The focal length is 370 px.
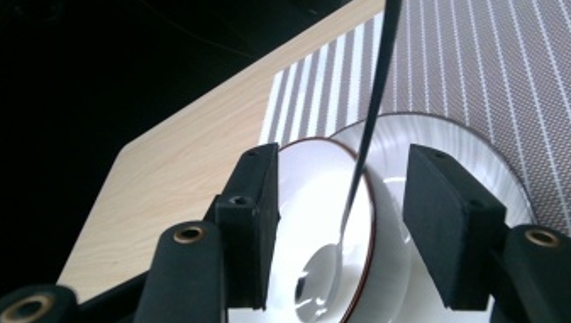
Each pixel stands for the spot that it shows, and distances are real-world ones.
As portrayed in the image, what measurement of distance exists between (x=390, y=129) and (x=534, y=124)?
77 millimetres

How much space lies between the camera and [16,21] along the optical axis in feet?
4.03

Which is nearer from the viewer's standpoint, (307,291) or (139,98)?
(307,291)

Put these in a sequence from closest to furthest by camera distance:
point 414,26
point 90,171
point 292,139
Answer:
point 414,26 < point 292,139 < point 90,171

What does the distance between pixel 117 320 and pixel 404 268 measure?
124 millimetres

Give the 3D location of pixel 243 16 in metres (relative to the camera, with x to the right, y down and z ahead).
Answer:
(-0.182, -0.629, 1.572)

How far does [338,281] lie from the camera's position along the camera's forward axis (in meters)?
0.19

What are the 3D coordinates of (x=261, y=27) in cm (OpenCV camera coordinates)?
(-10.4, -59.5, 161.8)

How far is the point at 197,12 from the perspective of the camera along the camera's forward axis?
153.6 centimetres

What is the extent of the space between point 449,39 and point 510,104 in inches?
3.14

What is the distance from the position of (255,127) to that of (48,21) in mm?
1274

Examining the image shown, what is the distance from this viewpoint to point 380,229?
0.14m

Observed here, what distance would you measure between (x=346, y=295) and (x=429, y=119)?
4.08 inches

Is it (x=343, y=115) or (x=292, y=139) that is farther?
(x=292, y=139)

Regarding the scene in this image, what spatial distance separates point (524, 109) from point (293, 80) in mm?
243

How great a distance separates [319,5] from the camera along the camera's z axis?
167.6 centimetres

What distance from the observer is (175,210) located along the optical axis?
1.503ft

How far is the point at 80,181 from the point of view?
4.174 feet

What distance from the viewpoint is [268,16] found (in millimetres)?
1586

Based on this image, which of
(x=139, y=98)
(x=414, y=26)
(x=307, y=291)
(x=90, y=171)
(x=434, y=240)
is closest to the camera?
(x=434, y=240)

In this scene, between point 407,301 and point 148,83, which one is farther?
point 148,83

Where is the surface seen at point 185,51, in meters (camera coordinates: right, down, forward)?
(-0.440, -0.488, 1.632)

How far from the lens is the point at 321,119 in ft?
1.08
